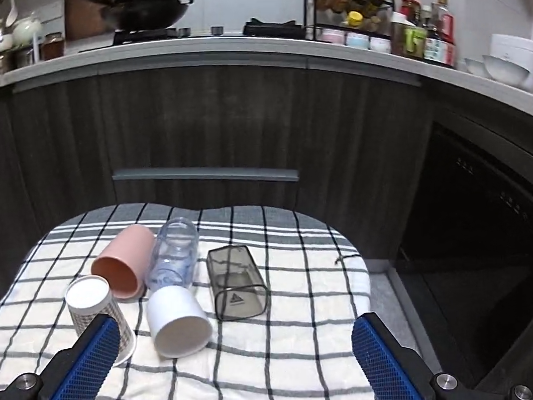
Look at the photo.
The smoky grey cup at (237, 282) — real length?
0.10 meters

How wide should I open the fingers to get around the smoky grey cup at (237, 282)?
0.07 meters

What depth does the camera see the checked cloth at (241, 393) at?
0.30 meters

How far does the camera sit from the spice rack at (351, 2)?
0.92 meters

Which is nearer in depth, the white cup at (179, 321) or the pink cup at (125, 261)?
the white cup

